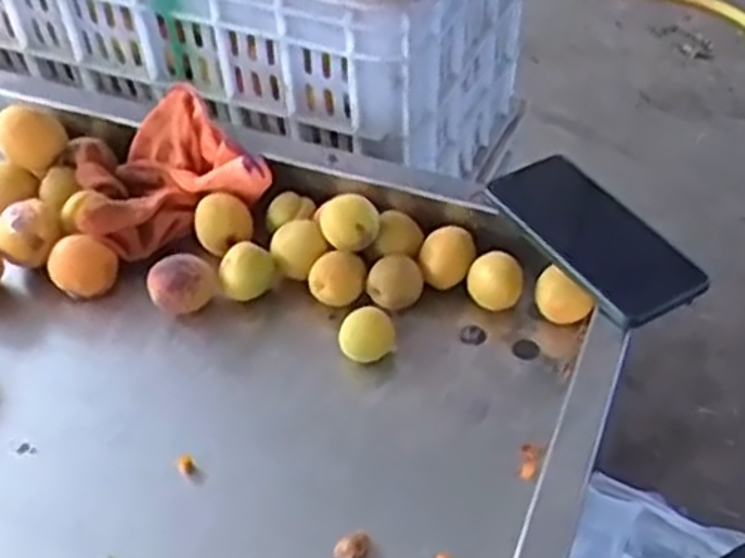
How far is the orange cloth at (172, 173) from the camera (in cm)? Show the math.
Endpoints: (77, 226), (229, 137)
Real size: about 13.8 cm
Size in the image = sqrt((229 - 77)^2 + (226 - 137)^2) = 176 px
Focal length: about 890 px
Distance = focal length * real size / size in the image = 890 * 13.8 / 176 = 69.8 cm
